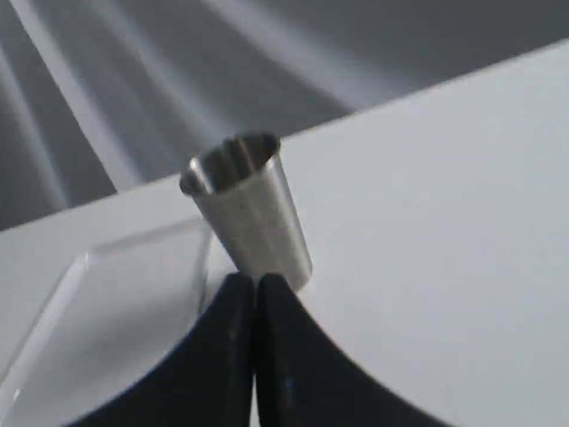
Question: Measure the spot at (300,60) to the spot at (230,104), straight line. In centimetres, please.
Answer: Around 21.3 cm, point to point.

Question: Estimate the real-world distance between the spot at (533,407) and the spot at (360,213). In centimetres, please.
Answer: The distance is about 25.9 cm.

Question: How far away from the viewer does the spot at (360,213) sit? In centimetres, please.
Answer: It's roughly 55.5 cm from the lens.

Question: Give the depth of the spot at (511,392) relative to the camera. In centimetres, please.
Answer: I'd estimate 34.6 cm.

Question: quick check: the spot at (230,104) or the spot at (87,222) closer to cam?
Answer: Going with the spot at (87,222).

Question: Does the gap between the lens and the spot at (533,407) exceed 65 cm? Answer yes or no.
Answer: No

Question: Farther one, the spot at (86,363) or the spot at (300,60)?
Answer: The spot at (300,60) is further.

